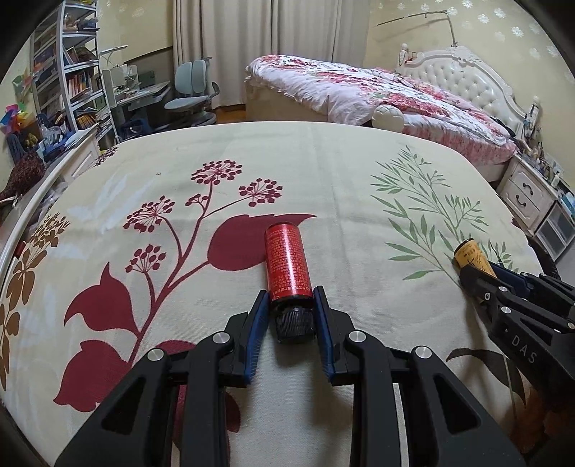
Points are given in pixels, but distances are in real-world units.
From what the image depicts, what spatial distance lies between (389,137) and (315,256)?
11.51 inches

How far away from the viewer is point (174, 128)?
1.90m

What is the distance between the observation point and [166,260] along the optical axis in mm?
147

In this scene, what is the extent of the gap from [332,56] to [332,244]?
3.25 metres

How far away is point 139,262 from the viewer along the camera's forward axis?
0.14 metres

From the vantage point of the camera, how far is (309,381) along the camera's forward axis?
99 mm

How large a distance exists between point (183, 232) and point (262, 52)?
2.86 m

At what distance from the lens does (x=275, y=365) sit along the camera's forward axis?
10.5cm

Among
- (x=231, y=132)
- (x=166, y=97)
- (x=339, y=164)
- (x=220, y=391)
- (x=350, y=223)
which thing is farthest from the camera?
(x=166, y=97)

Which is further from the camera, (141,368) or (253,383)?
(253,383)

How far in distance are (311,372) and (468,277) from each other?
135mm

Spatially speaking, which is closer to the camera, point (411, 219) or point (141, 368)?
point (141, 368)

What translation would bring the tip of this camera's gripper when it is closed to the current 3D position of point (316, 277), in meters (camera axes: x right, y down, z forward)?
(0.018, -0.011, 0.011)

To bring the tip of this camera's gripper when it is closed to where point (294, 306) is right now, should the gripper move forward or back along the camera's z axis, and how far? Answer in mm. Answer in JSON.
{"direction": "back", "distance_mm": 25}

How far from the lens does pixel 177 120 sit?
2.03 m

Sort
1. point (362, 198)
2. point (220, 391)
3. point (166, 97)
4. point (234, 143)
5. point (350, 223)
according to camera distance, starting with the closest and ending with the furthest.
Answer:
1. point (220, 391)
2. point (350, 223)
3. point (362, 198)
4. point (234, 143)
5. point (166, 97)

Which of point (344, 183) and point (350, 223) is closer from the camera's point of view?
point (350, 223)

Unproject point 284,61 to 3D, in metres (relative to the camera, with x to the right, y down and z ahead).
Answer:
(-0.039, -1.469, 1.359)

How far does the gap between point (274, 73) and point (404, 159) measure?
1.18 metres

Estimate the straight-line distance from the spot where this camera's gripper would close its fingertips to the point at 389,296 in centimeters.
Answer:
6.6

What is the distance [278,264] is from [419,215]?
0.15 m

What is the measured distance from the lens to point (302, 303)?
0.11m

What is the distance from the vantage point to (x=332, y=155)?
254 millimetres

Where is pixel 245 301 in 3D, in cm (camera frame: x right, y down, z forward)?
(-2.6, 3.6, 13.0)

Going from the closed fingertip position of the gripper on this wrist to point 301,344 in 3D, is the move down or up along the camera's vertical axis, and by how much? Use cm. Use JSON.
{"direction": "down", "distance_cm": 2.2}

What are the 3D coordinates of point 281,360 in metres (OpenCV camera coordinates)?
(-0.004, 0.064, 0.107)

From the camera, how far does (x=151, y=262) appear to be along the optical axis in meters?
0.15
